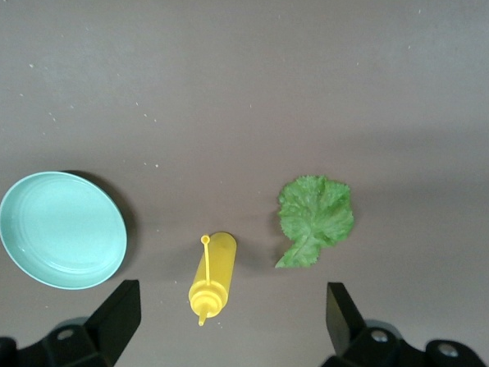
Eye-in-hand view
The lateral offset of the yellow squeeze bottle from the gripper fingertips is 4.3 centimetres to the left.
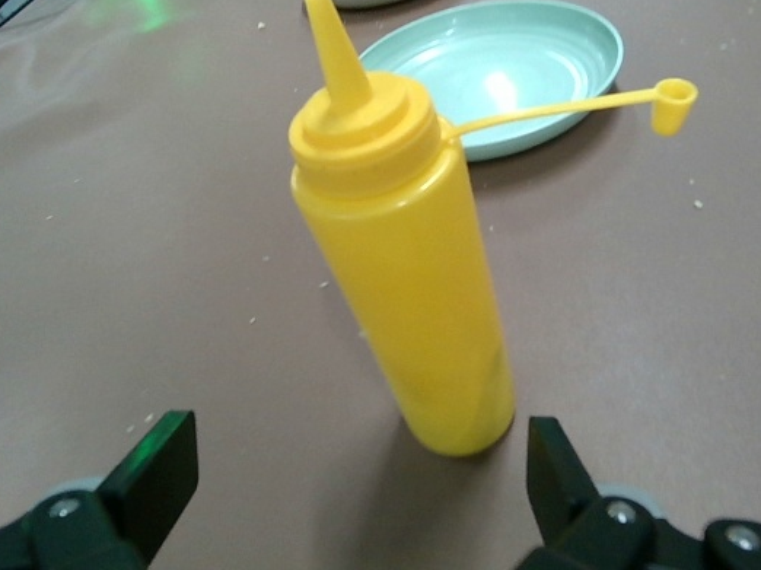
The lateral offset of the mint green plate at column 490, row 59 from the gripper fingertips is 8.0 centimetres to the right.
